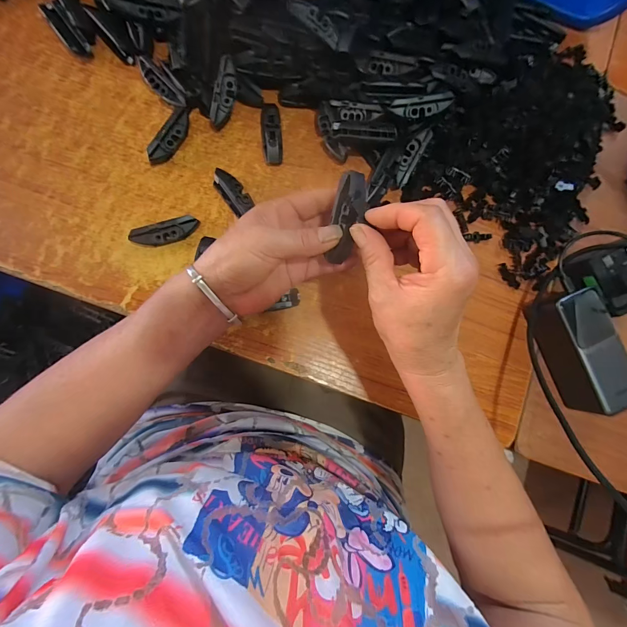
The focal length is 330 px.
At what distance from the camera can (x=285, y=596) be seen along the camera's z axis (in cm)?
18.8

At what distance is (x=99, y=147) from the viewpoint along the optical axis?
364mm

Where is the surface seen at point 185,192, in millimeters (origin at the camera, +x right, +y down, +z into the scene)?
(-144, -136, 367)

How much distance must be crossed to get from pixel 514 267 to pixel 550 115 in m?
0.171

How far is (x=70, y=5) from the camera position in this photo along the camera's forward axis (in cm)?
36.2

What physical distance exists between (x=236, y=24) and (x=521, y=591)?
1.918ft

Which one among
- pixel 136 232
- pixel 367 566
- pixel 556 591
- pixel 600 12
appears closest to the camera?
pixel 367 566

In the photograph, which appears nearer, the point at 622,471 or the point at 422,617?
the point at 422,617

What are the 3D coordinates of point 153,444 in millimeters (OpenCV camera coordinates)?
(-184, 151, 375)

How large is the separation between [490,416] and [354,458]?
0.168m

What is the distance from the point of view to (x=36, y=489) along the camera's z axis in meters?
0.224

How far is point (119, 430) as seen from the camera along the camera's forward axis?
0.276m

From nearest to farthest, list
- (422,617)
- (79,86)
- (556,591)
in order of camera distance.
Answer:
(422,617) < (556,591) < (79,86)

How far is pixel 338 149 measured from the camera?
379mm

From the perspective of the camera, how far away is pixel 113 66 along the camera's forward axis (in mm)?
382

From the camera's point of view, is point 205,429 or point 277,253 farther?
point 205,429

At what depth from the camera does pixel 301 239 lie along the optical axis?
25.3cm

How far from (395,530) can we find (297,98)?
448mm

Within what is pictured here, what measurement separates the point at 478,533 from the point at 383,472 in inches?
7.45

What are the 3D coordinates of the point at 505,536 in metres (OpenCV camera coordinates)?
(0.146, 0.170, 0.249)

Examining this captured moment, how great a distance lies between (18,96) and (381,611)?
0.580 meters

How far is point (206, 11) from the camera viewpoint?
1.180 feet
